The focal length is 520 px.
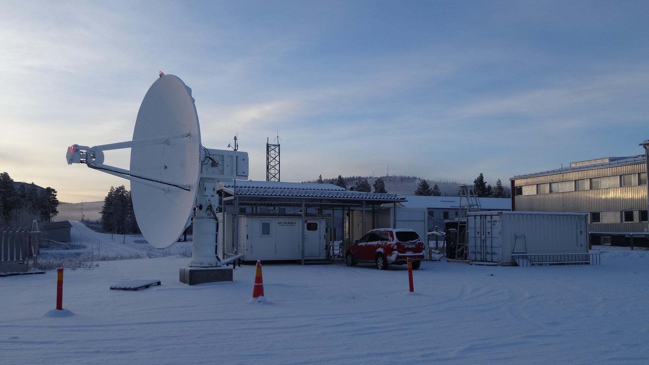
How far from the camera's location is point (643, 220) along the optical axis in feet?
120

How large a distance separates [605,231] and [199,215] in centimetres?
3537

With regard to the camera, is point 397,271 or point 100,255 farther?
point 100,255

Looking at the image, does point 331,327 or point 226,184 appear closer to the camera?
point 331,327

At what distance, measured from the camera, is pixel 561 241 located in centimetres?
2381

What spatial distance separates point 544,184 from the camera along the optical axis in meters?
45.1

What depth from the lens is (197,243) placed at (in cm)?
1430

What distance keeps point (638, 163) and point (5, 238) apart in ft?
126

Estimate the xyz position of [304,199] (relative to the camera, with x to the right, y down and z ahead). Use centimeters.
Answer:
(-87, 74, 2292)

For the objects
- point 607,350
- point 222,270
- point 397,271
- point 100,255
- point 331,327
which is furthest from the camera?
point 100,255

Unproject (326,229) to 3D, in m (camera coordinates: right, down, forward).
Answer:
(0.10, 2.22, 24.22)

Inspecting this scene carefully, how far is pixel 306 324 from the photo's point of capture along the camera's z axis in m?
8.64

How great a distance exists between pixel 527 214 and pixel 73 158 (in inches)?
738

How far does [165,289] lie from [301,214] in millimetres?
10882

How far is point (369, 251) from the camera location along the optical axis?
21.3 meters

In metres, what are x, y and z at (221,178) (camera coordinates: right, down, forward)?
(-2.87, -0.11, 14.42)

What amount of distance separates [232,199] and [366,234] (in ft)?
21.2

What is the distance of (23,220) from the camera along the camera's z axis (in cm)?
6147

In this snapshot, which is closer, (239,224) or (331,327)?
(331,327)

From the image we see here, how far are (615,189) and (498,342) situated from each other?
3682 centimetres

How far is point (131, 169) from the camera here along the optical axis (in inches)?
607

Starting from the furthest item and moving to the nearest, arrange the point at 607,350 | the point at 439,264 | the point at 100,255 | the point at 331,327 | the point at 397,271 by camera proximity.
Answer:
the point at 100,255 > the point at 439,264 > the point at 397,271 > the point at 331,327 > the point at 607,350

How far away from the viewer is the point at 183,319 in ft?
29.2
